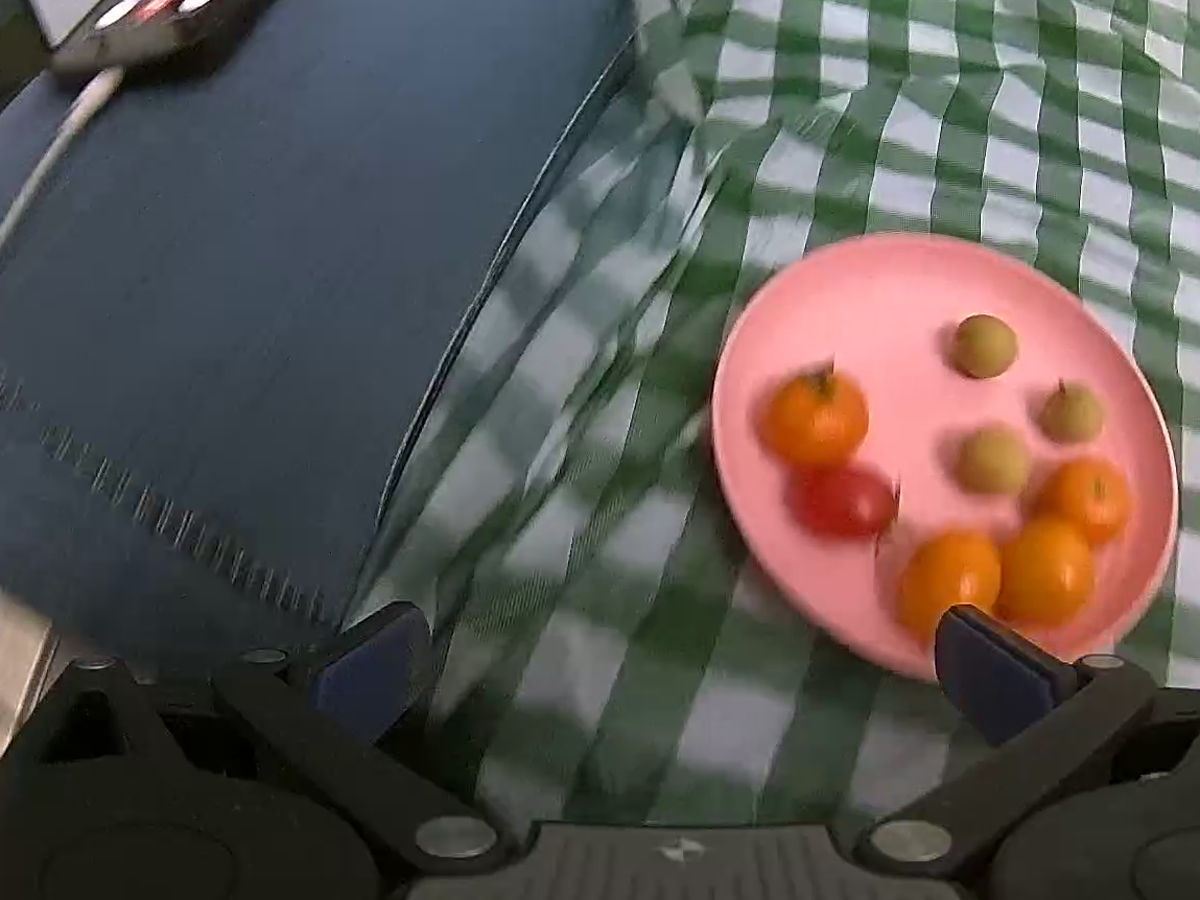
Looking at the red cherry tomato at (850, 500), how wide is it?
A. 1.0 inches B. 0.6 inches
A

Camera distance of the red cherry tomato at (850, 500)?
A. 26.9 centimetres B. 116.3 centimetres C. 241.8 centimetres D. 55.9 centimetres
A

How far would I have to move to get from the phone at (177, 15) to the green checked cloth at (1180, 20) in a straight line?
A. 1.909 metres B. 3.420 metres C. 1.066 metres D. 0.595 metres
D

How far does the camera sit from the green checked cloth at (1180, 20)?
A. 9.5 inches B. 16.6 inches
B

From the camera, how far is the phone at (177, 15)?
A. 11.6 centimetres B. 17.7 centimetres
B

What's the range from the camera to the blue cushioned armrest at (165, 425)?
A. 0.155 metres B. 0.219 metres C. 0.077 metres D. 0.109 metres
A

